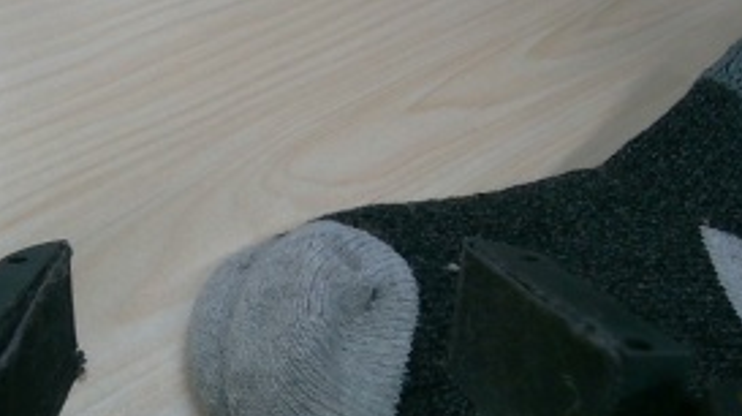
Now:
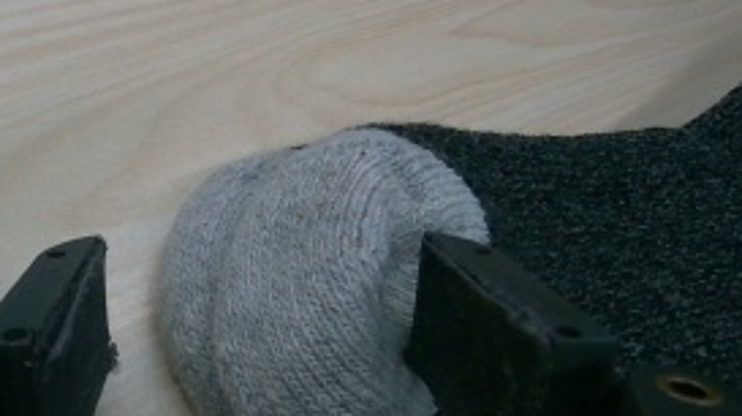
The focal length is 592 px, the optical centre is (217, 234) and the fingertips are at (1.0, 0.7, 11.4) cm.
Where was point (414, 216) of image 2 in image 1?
[354, 282]
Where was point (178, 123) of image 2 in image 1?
[190, 228]
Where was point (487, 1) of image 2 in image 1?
[440, 74]
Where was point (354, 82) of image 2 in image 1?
[328, 168]
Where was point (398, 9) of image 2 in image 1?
[360, 98]
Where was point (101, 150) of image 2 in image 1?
[135, 258]
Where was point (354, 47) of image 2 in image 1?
[326, 138]
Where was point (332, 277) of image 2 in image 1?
[293, 337]
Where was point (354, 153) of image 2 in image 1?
[304, 245]
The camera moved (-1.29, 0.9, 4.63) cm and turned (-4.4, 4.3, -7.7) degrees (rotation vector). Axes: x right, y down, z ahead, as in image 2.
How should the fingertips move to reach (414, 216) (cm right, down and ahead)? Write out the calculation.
Match in image 1: (354, 282)
Lens distortion: small
With the camera's turn undone = (354, 282) rotated by (4.4, -4.3, 7.7) degrees = (303, 251)
Shift in x = 303 - 414 = -111 px
Pixels from centre = 303 - 217 = 86 px
Depth = (focal length × move right - pixels from centre × move ahead) / shift = (592 × (-1.29) - 86 × 4.63) / (-111) = (-763.68 - 398.18) / (-111) = -1161.86 / (-111) = 10.5 cm
Right of the camera = (x - centre x) × depth / focal length = (414 - 217) × 10.5 / 592 = 3.5 cm
Down from the camera = (y - centre y) × depth / focal length = (216 - 234) × 10.5 / 592 = -0.3 cm
Offset = (right, down, depth) - fingertips = (3.5, -0.3, 10.5) - (1.0, 0.7, 11.4) = (2.5, -1.0, -0.9) cm
Between the fingers? maybe
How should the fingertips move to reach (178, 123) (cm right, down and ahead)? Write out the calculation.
Match in image 1: (190, 228)
Lens distortion: small
With the camera's turn undone = (190, 228) rotated by (4.4, -4.3, 7.7) degrees = (149, 176)
Shift in y = 176 - 123 = 53 px
Pixels from centre = 176 - 234 = -58 px
Depth = (focal length × move down - pixels from centre × move ahead) / shift = (592 × 0.9 - (-58) × 4.63) / 53 = (532.8 - (-268.54)) / 53 = 801.34 / 53 = 15.1 cm
Right of the camera = (x - centre x) × depth / focal length = (178 - 217) × 15.1 / 592 = -1.0 cm
Down from the camera = (y - centre y) × depth / focal length = (123 - 234) × 15.1 / 592 = -2.8 cm
Offset = (right, down, depth) - fingertips = (-1.0, -2.8, 15.1) - (1.0, 0.7, 11.4) = (-2.0, -3.5, 3.7) cm
Between the fingers? no
